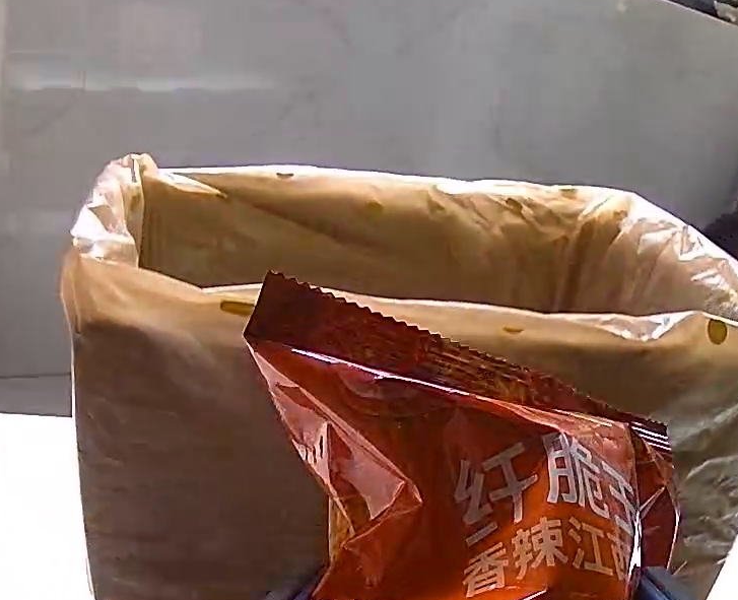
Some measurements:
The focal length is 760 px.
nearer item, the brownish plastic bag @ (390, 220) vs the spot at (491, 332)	the spot at (491, 332)
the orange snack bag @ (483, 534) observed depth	0.119m
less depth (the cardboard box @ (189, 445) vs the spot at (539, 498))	the spot at (539, 498)
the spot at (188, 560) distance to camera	0.260m
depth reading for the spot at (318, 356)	0.128m
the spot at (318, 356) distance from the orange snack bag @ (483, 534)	0.040m
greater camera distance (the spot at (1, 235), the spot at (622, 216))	the spot at (1, 235)
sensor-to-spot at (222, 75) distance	1.469m
